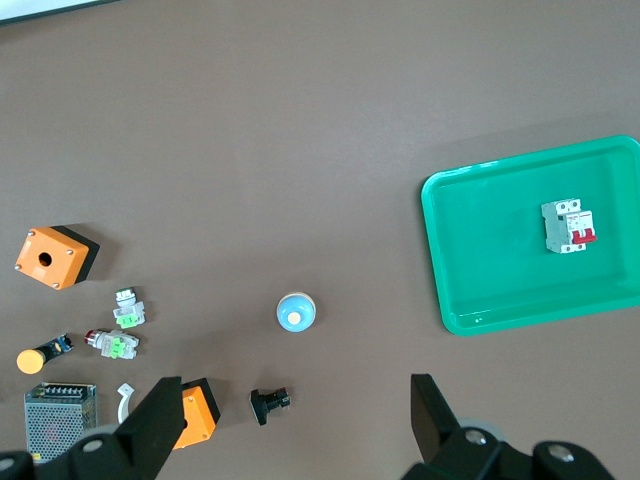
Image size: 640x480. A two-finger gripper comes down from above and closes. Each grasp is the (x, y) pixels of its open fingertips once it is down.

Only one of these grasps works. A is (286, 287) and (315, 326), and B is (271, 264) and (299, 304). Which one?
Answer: A

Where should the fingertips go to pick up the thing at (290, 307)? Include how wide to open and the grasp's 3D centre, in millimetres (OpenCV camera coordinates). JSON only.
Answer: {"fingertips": [[273, 301], [320, 317]], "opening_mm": 81, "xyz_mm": [-42, 112, 640]}

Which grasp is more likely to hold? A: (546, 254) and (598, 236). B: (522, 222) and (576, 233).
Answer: A

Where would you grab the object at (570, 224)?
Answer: [[542, 231], [599, 231]]

